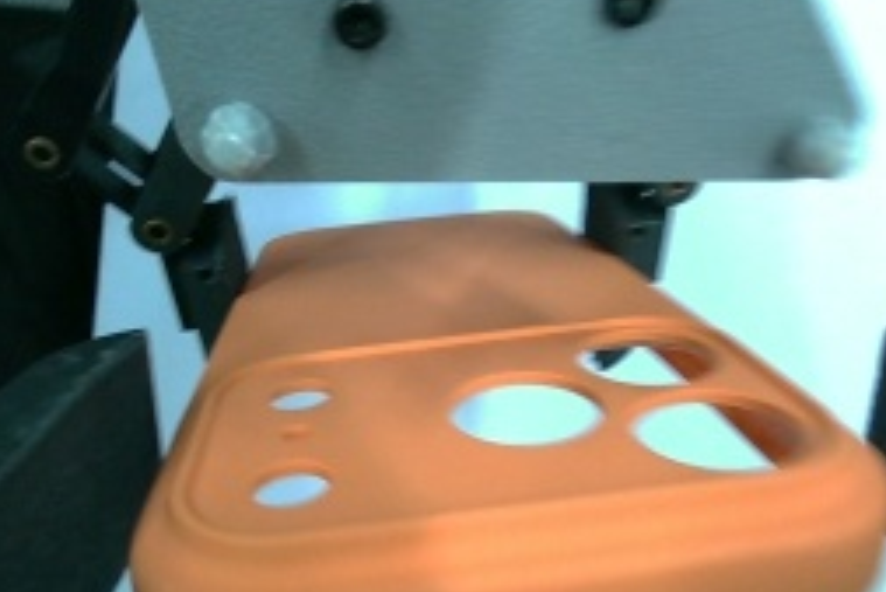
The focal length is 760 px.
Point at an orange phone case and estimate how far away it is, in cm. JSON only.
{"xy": [481, 558], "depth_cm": 6.4}
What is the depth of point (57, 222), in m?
0.29
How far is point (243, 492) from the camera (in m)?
0.07
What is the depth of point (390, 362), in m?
0.10
